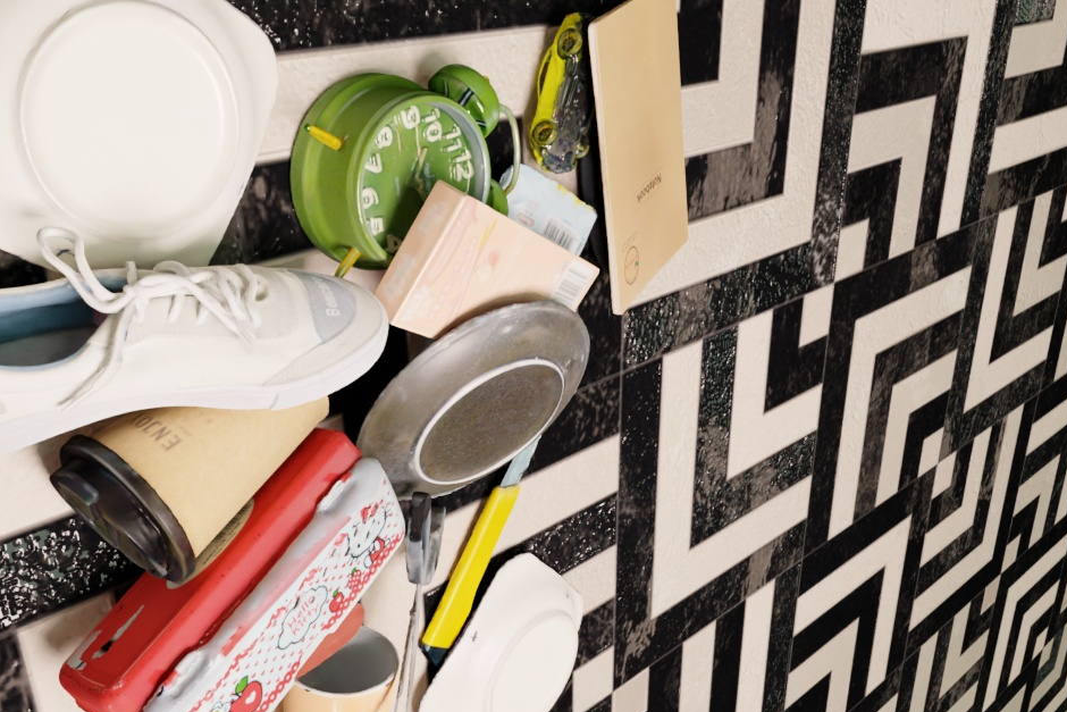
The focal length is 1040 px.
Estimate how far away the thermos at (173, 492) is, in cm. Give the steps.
Edge pixels: (325, 399), (172, 585)
Actual size parallel to the image plane ≈ 13.0 cm
Size in pixels = √((325 − 172)² + (585 − 399)²) = 241 px
Distance = focal length × actual size ÷ size in pixels = 1040 × 13.0 ÷ 241 = 56.1 cm
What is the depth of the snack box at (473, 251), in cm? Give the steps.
Edge pixels: (413, 221), (575, 309)
Actual size parallel to the image plane ≈ 11.3 cm
Size in pixels = √((575 − 413)² + (309 − 221)²) = 184 px
Distance = focal length × actual size ÷ size in pixels = 1040 × 11.3 ÷ 184 = 63.9 cm
